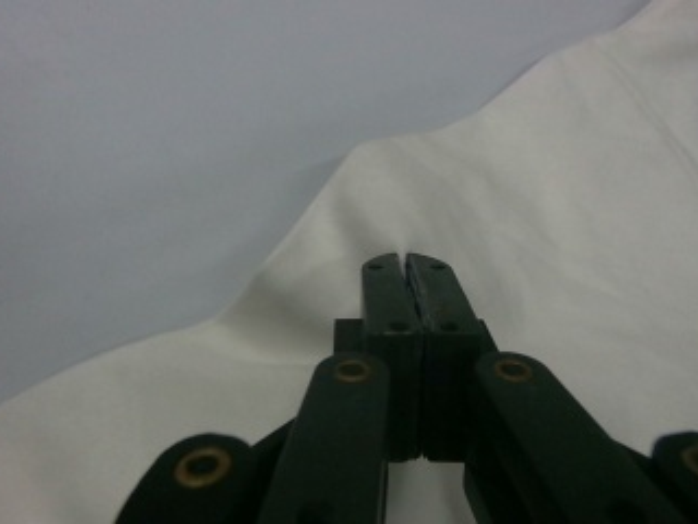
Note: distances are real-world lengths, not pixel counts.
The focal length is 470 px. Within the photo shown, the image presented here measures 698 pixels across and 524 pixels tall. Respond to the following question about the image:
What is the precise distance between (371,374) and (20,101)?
166mm

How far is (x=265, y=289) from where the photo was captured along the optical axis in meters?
0.124

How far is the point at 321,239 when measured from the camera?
0.394 feet

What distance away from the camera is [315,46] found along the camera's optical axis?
0.179m

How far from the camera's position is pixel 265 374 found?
0.114 meters

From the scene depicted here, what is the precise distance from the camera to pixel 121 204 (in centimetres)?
14.8

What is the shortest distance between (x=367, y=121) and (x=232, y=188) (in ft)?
0.172

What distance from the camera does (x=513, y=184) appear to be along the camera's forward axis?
0.508ft

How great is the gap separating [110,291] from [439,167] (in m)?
0.108

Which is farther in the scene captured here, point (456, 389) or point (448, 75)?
point (448, 75)

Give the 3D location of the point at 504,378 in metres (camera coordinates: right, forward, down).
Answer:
(0.023, 0.068, 0.017)

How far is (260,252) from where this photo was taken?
0.466 ft

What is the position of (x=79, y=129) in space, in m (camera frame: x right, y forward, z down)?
(-0.090, 0.160, -0.044)

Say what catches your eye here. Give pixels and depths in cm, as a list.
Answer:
- white cloth (576, 197): 15.3 cm

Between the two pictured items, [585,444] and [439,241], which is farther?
[439,241]

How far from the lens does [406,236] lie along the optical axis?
0.119 metres

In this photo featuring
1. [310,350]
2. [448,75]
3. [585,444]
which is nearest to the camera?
[585,444]

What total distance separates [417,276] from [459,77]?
0.359 ft
